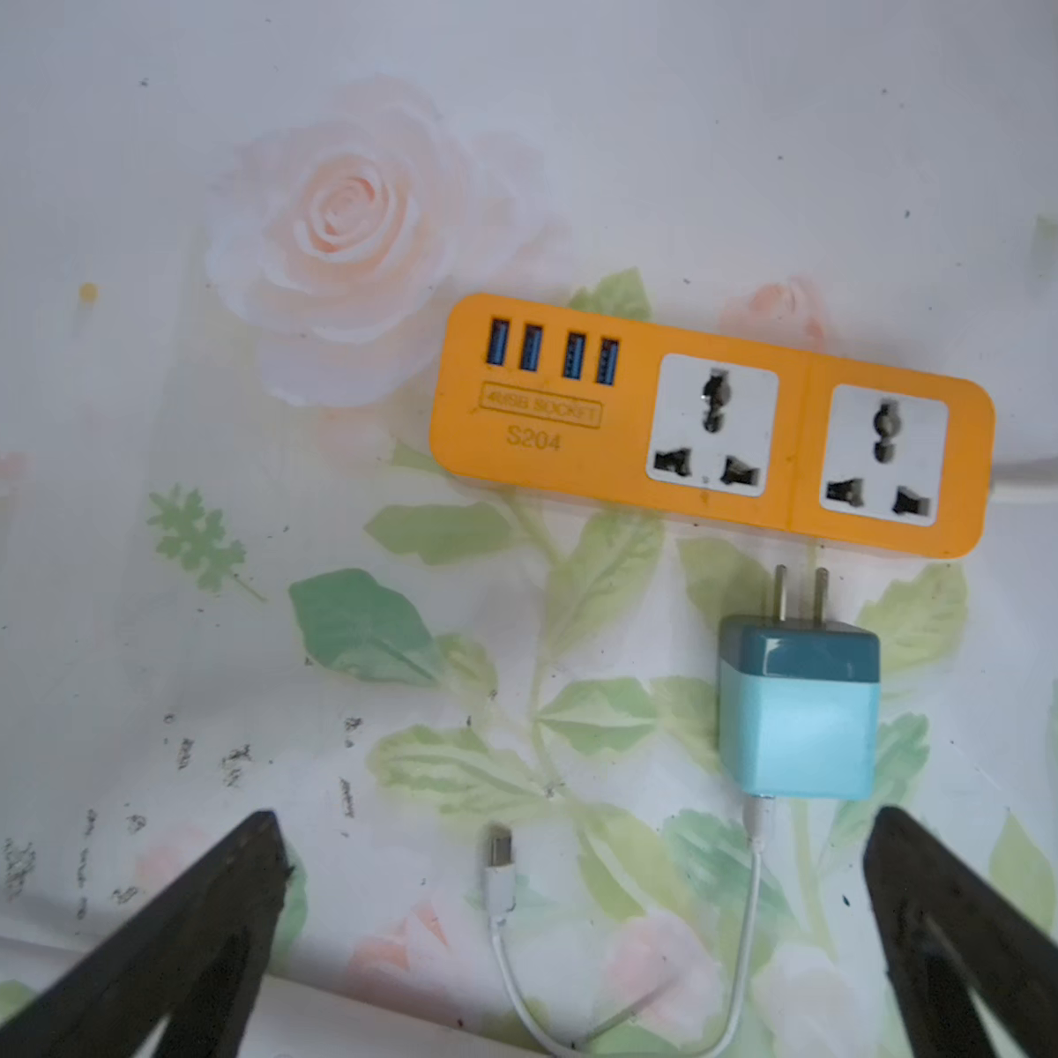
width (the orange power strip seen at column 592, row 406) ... 5 cm
